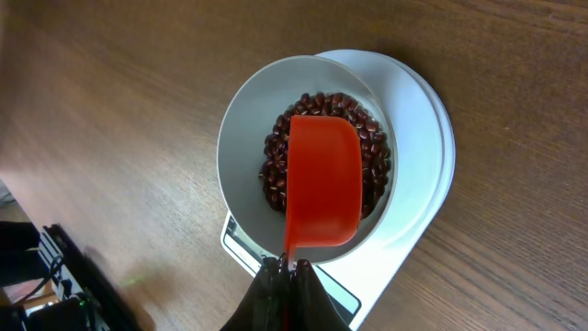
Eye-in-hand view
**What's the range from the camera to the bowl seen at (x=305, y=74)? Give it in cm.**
Its depth is about 18.4 centimetres.

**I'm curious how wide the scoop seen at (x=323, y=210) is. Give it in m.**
Around 0.032 metres across.

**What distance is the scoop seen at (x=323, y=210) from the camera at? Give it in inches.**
I'd estimate 5.0 inches.

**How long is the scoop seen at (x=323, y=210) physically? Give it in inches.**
About 2.3 inches.

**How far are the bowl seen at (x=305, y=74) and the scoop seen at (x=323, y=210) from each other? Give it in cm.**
Around 9.5 centimetres.

